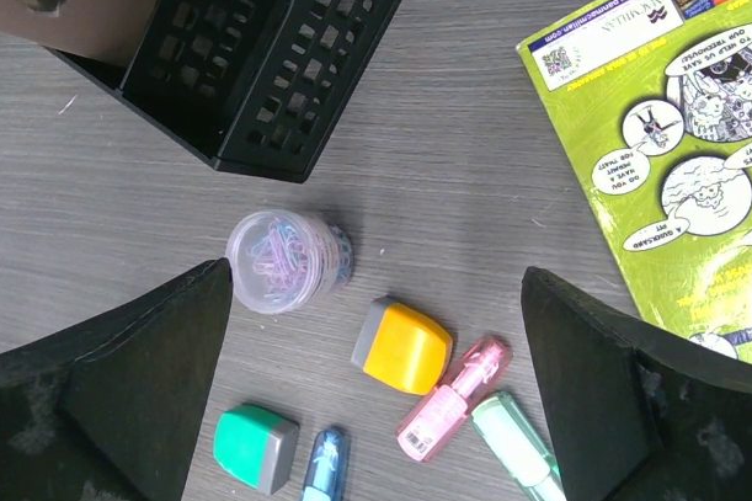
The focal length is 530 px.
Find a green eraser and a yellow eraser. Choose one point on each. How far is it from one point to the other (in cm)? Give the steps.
Green eraser: pixel (255, 436), depth ≈ 34.1 cm
Yellow eraser: pixel (404, 346), depth ≈ 30.2 cm
Offset in the image plane ≈ 11.6 cm
Depth offset = 34.1 - 30.2 = 3.9 cm
Distance = sqrt(offset in the image plane^2 + depth offset^2) = sqrt(11.6^2 + 3.9^2) = 12.2 cm
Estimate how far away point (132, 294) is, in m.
0.414
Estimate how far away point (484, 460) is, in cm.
30.7
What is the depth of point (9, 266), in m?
0.471
